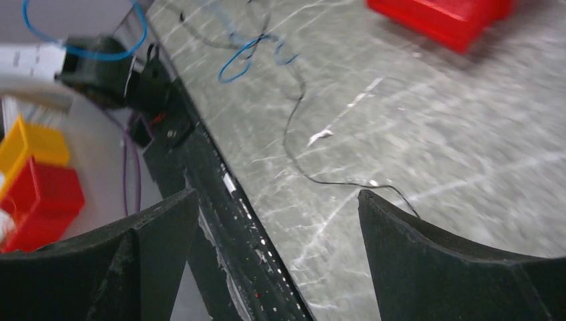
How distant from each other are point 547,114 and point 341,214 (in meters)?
0.198

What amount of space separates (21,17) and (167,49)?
295mm

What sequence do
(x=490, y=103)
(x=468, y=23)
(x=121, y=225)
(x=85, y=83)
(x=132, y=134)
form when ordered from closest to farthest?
(x=121, y=225), (x=468, y=23), (x=490, y=103), (x=85, y=83), (x=132, y=134)

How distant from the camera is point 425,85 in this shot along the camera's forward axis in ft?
0.959

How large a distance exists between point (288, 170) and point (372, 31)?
190 millimetres

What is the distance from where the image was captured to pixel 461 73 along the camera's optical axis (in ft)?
0.912

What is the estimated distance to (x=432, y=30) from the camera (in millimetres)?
269

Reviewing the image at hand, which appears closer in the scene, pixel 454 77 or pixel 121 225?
pixel 121 225

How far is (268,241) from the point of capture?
0.343 m

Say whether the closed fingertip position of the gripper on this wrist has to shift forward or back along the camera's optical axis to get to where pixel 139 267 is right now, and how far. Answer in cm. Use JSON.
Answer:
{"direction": "back", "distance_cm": 5.8}

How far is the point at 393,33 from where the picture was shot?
322mm

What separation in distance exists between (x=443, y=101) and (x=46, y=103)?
0.818 m

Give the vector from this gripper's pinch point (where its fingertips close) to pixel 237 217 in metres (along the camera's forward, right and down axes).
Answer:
(0.222, -0.059, 0.056)

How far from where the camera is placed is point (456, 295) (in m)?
0.062

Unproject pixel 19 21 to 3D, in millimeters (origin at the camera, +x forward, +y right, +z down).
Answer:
(555, -520, -265)

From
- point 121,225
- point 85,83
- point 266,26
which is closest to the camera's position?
point 121,225

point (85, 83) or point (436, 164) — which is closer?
point (436, 164)

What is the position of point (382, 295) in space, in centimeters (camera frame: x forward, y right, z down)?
(11.1, 3.7, 5.2)

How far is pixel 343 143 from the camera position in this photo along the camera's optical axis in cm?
32.3

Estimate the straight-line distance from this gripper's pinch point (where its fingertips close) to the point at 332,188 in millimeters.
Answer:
178

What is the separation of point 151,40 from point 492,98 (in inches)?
22.89

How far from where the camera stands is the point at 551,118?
23.6cm

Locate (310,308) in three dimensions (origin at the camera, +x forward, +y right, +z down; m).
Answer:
(0.301, 0.023, 0.156)

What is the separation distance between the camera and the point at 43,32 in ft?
1.928

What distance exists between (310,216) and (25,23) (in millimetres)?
675

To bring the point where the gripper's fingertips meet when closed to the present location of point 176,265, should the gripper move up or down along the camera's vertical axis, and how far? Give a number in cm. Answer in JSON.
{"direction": "down", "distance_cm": 2.6}

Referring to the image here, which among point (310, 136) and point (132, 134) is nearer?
point (310, 136)
